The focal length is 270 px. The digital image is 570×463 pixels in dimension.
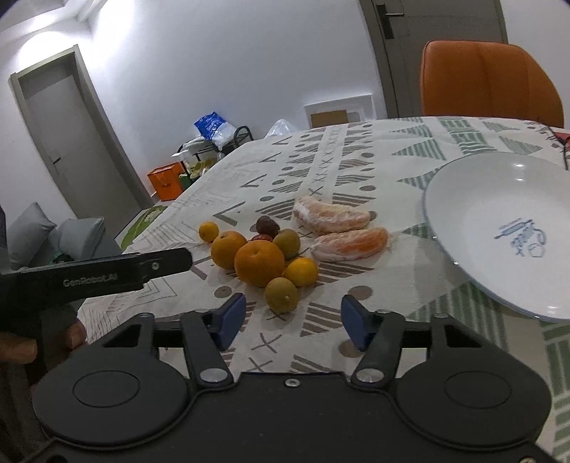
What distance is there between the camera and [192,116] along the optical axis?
1.933 metres

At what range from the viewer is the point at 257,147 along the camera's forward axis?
1.782 feet

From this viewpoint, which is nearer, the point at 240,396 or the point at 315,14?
the point at 240,396

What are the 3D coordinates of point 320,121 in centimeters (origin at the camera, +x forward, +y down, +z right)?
(164.0, -75.0, 18.1)

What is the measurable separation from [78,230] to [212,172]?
4.353 feet

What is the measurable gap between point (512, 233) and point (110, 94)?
118.49 inches

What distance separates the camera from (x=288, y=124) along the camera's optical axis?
164.4 centimetres

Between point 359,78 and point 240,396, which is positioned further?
point 359,78

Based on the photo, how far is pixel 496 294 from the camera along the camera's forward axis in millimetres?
114

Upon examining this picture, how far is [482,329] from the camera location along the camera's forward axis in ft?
0.441

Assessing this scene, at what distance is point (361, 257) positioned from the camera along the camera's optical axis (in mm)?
219

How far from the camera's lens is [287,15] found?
1232mm

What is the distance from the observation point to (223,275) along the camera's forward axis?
259 mm

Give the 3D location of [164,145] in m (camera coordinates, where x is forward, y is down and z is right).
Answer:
(2.211, -0.853, -1.212)

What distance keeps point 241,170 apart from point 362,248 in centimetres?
31.6

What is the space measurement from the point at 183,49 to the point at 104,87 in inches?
42.13

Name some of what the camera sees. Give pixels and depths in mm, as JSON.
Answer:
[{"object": "white plate", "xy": [481, 199], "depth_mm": 211}]

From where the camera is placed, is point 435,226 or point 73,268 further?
point 435,226
